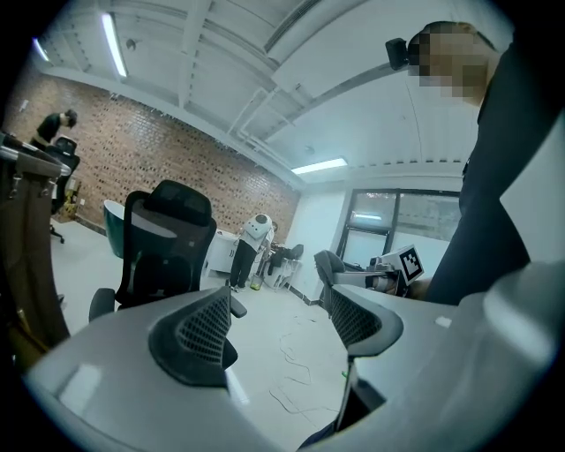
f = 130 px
Camera-wise, point [280, 197] or point [342, 183], which is closer? Answer: Point [342, 183]
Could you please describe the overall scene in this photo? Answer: This is a wide, fisheye-style view of an indoor workspace with a brick wall, a pale floor and a white ceiling with strip lights. A black mesh office chair stands on the left, and a person in dark clothing with a blurred face is on the right. Other people are visible further back, and the dark ridged fingers of a gripper fill part of the foreground.
Find the distance between point [243, 107] and the camera. (in feet) Answer: 5.9ft
In terms of depth, which comes first from the camera: the chair @ [169, 239] or point [402, 268]? Answer: Point [402, 268]
Now find how far the chair @ [169, 239] is from point [192, 116]. (in feet) Answer: 9.2ft
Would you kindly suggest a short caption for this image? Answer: Gripper's-eye view of a busy workspace
